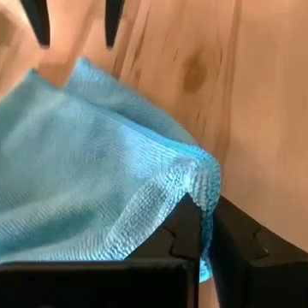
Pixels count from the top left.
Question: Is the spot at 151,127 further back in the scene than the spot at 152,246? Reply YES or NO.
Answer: YES

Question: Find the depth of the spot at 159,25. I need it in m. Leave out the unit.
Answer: 0.245

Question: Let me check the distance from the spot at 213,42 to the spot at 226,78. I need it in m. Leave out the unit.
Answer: 0.038

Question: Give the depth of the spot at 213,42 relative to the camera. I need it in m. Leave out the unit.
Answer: 0.223

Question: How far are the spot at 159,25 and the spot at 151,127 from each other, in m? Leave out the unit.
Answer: 0.107

